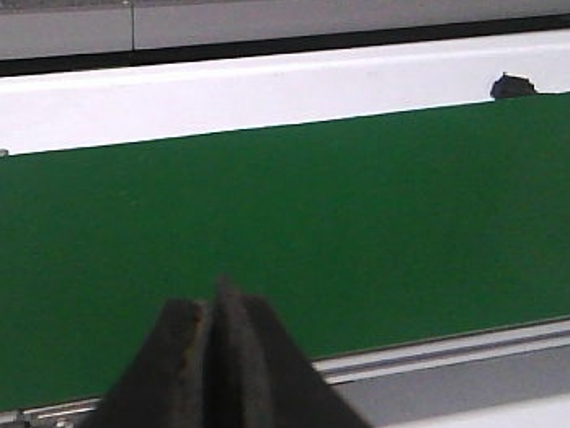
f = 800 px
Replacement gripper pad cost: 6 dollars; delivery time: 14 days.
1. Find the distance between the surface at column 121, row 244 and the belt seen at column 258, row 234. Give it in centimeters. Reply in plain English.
That's roughly 6.7 cm.
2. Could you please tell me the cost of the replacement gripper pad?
6 dollars
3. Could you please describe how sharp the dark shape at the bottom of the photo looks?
The dark shape at the bottom looks blurry and out of focus.
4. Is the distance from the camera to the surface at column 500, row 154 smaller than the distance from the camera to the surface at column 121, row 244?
No.
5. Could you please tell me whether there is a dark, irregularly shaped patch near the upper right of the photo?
Yes, there is a dark, irregularly shaped patch near the upper right.
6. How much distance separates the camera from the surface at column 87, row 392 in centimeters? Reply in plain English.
I'd estimate 32.4 cm.
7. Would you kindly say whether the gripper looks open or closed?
The gripper looks closed, as its dark fingers appear to meet.
